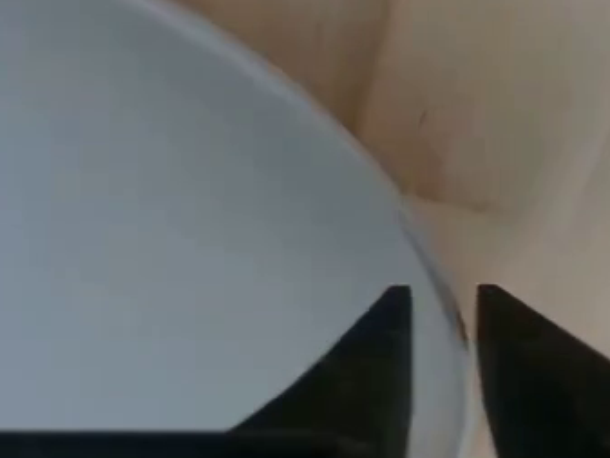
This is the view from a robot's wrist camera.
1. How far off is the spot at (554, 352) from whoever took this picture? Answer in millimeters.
About 73 mm
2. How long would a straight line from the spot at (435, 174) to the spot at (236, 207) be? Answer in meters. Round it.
About 0.04 m
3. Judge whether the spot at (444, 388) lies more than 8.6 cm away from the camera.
Yes
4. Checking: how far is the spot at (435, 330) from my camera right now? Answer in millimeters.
About 123 mm
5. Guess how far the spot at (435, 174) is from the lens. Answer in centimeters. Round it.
About 11 cm
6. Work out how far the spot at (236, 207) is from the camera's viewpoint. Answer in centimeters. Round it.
About 12 cm
